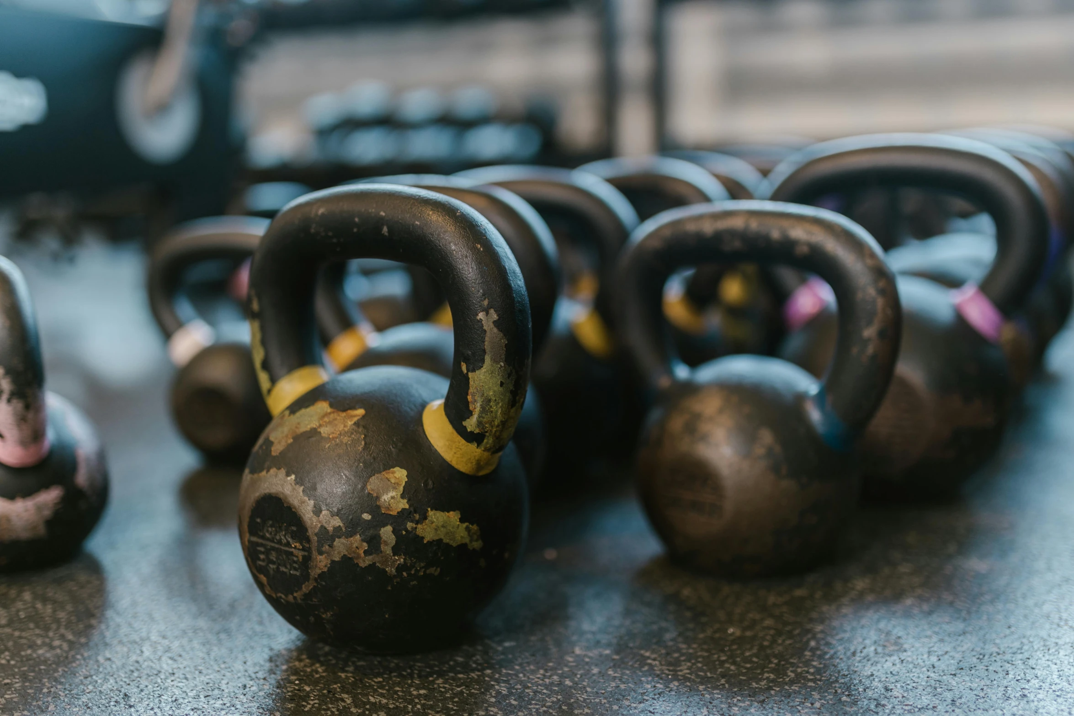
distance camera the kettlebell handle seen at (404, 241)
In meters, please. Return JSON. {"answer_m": 0.865}
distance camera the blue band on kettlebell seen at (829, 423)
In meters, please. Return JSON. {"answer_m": 0.993}
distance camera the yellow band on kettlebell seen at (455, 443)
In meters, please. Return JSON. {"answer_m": 0.867}
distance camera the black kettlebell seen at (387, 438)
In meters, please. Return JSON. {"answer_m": 0.868}
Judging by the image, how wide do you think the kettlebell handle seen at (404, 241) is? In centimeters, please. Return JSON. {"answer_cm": 17.6}
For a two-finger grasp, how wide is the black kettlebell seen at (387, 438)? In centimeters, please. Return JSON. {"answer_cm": 14.4}
